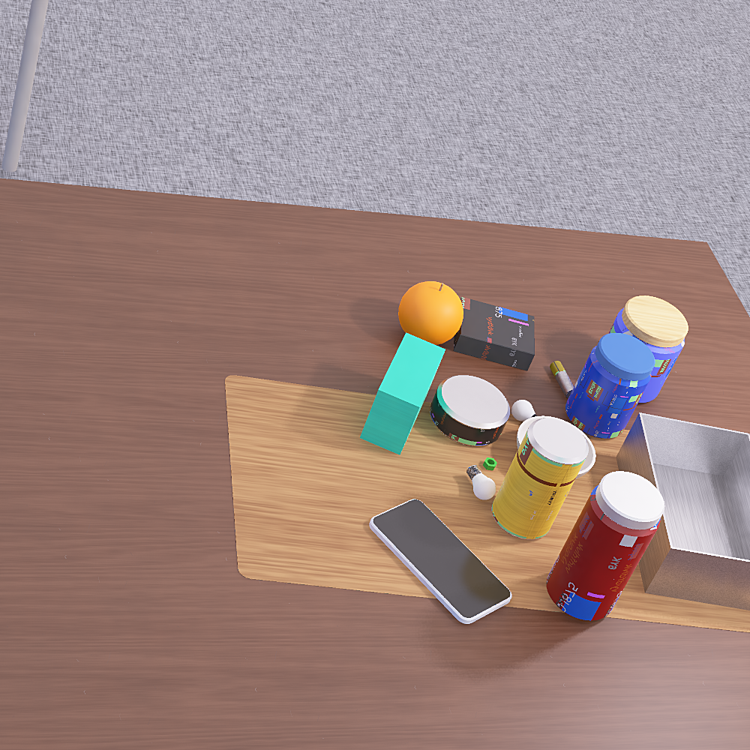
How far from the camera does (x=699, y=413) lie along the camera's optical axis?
208.1 centimetres

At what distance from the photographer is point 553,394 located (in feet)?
6.652

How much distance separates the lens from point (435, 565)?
1751 millimetres

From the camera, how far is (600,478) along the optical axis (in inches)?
76.30

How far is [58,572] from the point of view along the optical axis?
161.7 centimetres

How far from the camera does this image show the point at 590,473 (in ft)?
6.365

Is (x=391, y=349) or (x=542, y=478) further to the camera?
(x=391, y=349)

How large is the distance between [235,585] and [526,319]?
1.899 ft

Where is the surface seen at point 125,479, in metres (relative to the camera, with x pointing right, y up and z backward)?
(-0.248, -0.104, -1.730)

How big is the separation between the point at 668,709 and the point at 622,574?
0.454ft

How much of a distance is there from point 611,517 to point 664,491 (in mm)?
289

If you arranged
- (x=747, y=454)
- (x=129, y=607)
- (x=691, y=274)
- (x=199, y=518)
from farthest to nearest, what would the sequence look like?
(x=691, y=274) → (x=747, y=454) → (x=199, y=518) → (x=129, y=607)

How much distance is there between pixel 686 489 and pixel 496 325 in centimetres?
29.2

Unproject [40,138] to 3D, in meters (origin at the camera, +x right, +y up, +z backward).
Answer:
(-0.637, 0.451, -3.322)

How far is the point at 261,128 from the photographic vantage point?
3564mm

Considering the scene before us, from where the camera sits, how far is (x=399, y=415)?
1.841 m

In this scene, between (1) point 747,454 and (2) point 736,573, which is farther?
(1) point 747,454
